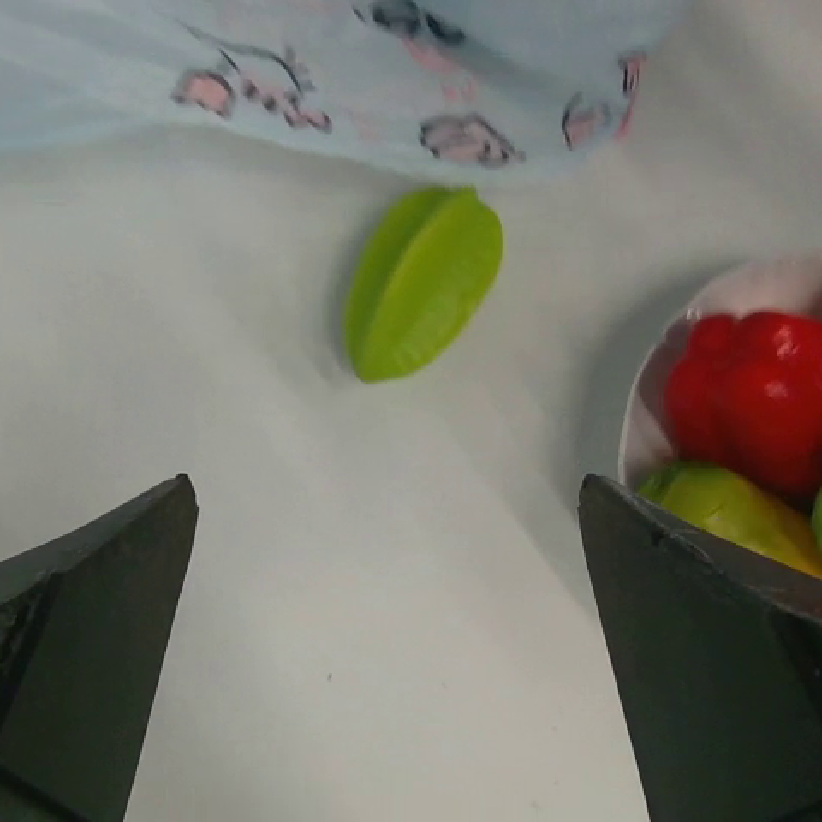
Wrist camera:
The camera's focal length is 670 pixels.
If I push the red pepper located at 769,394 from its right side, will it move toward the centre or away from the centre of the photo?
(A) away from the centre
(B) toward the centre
(B)
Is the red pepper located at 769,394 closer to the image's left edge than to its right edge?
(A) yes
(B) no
(B)
